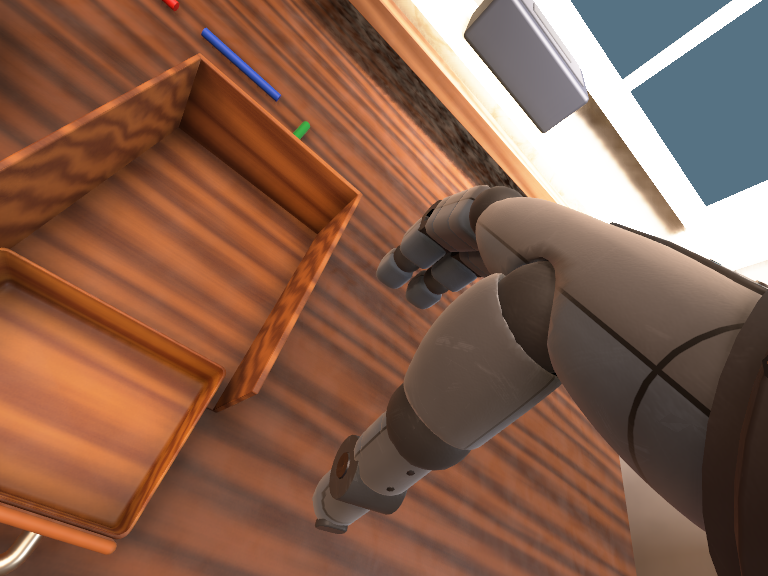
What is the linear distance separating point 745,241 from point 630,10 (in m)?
1.26

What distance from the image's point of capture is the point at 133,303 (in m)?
0.40

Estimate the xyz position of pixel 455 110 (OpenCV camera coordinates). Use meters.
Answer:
(0.178, -0.441, 0.897)

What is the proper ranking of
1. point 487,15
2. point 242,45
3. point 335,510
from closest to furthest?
point 335,510, point 242,45, point 487,15

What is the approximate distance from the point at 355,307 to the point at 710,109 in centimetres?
170.1

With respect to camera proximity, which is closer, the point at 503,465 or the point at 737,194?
the point at 503,465

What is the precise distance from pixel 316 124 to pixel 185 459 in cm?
61.3

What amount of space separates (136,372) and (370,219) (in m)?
0.46

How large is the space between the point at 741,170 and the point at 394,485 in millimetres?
2151

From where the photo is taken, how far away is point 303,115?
704 millimetres

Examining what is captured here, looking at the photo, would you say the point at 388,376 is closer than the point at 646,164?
Yes

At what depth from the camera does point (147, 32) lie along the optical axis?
1.806 feet

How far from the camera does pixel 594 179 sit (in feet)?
4.18

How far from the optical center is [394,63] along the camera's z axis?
1.04 meters

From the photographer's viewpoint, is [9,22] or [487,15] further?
[487,15]

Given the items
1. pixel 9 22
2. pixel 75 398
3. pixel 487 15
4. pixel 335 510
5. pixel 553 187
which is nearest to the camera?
pixel 335 510

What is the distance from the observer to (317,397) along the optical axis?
49.6cm

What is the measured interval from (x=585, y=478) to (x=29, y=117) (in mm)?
1158

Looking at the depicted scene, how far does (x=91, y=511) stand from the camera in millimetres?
316

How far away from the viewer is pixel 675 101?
1.41 meters

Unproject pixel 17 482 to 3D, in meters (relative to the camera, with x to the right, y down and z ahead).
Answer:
(-0.301, 0.160, 0.296)

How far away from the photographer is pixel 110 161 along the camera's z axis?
0.41 meters

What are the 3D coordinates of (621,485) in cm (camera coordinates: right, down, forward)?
(61.2, 50.9, 93.0)
